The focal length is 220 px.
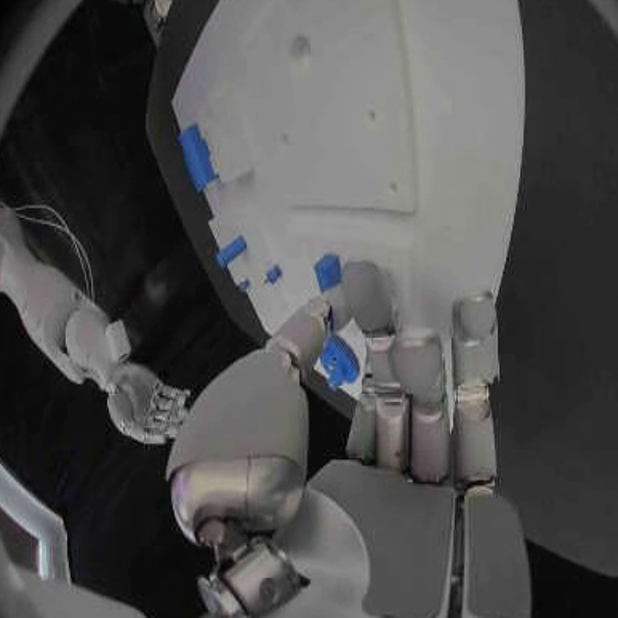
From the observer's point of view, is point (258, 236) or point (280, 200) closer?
point (280, 200)

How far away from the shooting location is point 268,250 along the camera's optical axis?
9.64 inches

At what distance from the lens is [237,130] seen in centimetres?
16.7

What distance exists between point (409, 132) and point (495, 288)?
0.075 metres

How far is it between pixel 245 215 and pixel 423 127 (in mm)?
205

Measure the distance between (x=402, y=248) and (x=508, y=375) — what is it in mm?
110

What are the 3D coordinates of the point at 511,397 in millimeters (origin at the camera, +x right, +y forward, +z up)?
(154, 116, -51)

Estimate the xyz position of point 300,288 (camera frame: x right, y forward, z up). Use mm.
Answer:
(-10, 238, 17)

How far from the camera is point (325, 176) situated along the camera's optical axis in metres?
0.129

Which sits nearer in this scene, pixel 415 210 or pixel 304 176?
pixel 415 210

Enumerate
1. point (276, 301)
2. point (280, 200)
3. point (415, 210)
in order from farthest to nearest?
1. point (276, 301)
2. point (280, 200)
3. point (415, 210)

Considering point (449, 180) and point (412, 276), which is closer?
point (449, 180)

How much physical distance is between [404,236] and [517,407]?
0.143m

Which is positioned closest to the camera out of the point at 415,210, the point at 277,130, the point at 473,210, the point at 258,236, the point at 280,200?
the point at 473,210

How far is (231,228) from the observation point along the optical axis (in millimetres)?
271

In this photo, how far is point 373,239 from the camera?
0.417 feet

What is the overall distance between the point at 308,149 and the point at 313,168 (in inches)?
0.41

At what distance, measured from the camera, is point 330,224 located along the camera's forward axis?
154 mm

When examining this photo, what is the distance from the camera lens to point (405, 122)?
79 millimetres

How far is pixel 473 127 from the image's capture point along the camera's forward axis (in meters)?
0.061

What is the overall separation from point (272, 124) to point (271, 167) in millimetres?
31

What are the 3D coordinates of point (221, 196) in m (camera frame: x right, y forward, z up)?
(-0.113, 0.262, 0.116)

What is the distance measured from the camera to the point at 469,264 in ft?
0.306
